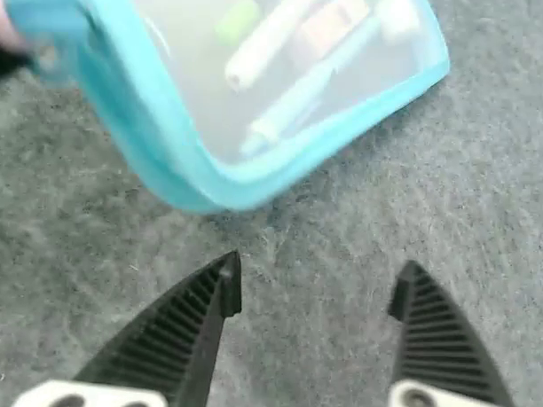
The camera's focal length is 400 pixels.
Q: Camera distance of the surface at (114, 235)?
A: About 18.0 cm.
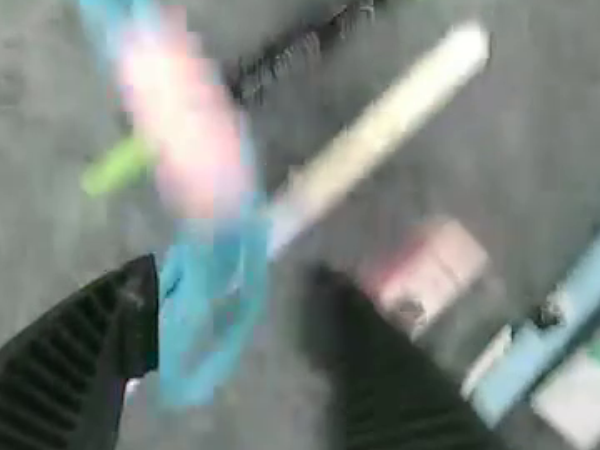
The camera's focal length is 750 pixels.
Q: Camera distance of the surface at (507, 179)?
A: About 22.4 cm.
